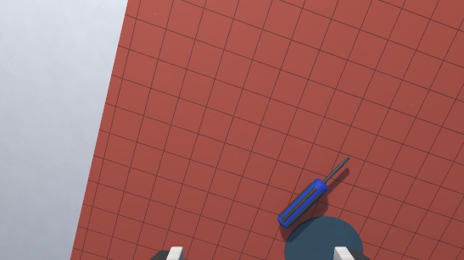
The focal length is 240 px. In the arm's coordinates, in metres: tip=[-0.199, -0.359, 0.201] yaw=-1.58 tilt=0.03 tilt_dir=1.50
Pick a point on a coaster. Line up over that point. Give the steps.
Coaster: pixel (318, 249)
Going straight down, the gripper lands at: (249, 150)
Gap right in the image ≈ 0.088 m
Gap up in the image ≈ -0.126 m
Image right, in the arm's axes = (cos(yaw), sin(yaw)) = (cos(-1.58), sin(-1.58)) = (-0.009, -1.000)
Image up, in the arm's axes = (-sin(yaw), cos(yaw)) = (1.000, -0.009)
Move = gap right · image right + gap up · image up = 0.088 · (-0.009, -1.000) + (-0.126) · (1.000, -0.009) = (-0.127, -0.087) m
Target = tip + move = (-0.199, -0.359) + (-0.127, -0.087) = (-0.326, -0.446) m
Length of the move = √((-0.127)² + (-0.087)²) = 0.154 m
Lined up before moving (within 0.02 m)? 0.154 ≥ 0.02, so no
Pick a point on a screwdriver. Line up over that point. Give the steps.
Screwdriver: pixel (306, 199)
Going straight down, the gripper lands at: (249, 150)
Gap right in the image ≈ 0.065 m
Gap up in the image ≈ -0.052 m
Image right, in the arm's axes = (cos(yaw), sin(yaw)) = (cos(-1.58), sin(-1.58)) = (-0.009, -1.000)
Image up, in the arm's axes = (-sin(yaw), cos(yaw)) = (1.000, -0.009)
Move = gap right · image right + gap up · image up = 0.065 · (-0.009, -1.000) + (-0.052) · (1.000, -0.009) = (-0.053, -0.065) m
Target = tip + move = (-0.199, -0.359) + (-0.053, -0.065) = (-0.252, -0.424) m
Length of the move = √((-0.053)² + (-0.065)²) = 0.084 m
Lined up before moving (within 0.02 m)? 0.084 ≥ 0.02, so no
